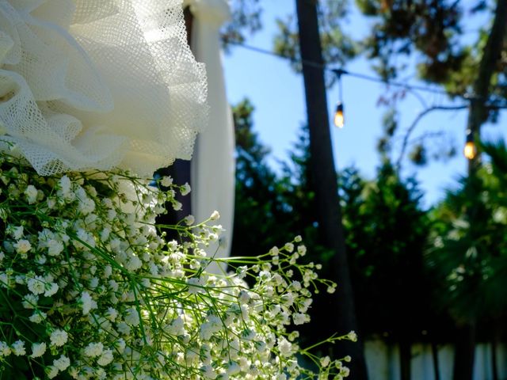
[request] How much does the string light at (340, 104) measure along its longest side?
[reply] roughly 0.24 m
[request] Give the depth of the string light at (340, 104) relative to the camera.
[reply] roughly 4.69 m
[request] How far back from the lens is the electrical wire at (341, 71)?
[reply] roughly 4.48 m
